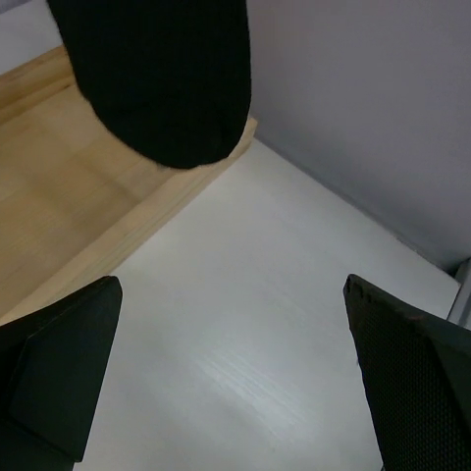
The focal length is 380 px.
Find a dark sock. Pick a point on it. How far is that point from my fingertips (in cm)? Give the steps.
Where the fingertips would meet: at (228, 285), depth ≈ 14.9 cm
Dark sock: at (163, 68), depth ≈ 18.1 cm
Forward = object depth - fingertip depth = 18.1 - 14.9 = 3.2 cm
Right of the fingertips ≈ -3.1 cm
Down from the fingertips ≈ -9.9 cm
Distance = √(forward² + right² + down²) = √(3.2² + (-3.1)² + (-9.9)²) = 10.9 cm
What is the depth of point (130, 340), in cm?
36.0
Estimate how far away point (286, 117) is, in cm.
51.3
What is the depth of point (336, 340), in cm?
39.8
